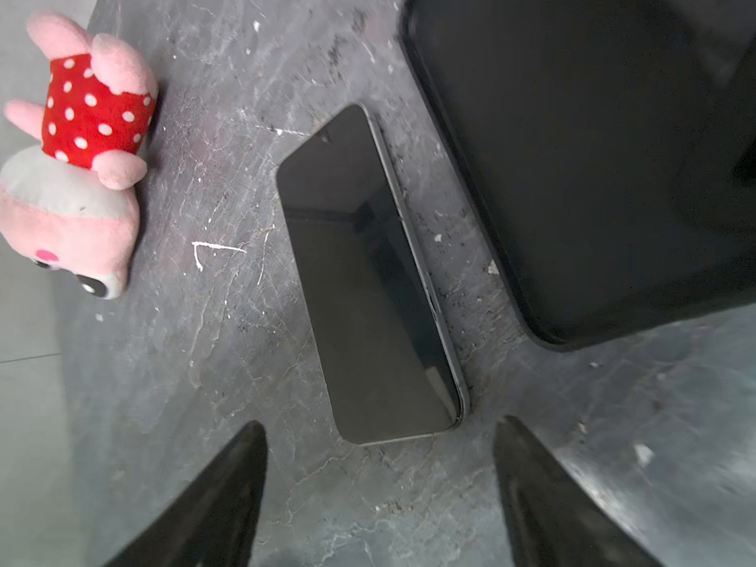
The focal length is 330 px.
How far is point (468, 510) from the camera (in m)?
0.14
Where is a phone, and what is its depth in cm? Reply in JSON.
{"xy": [385, 350], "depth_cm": 15.8}
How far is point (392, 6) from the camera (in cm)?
16.7
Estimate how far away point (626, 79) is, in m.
0.11
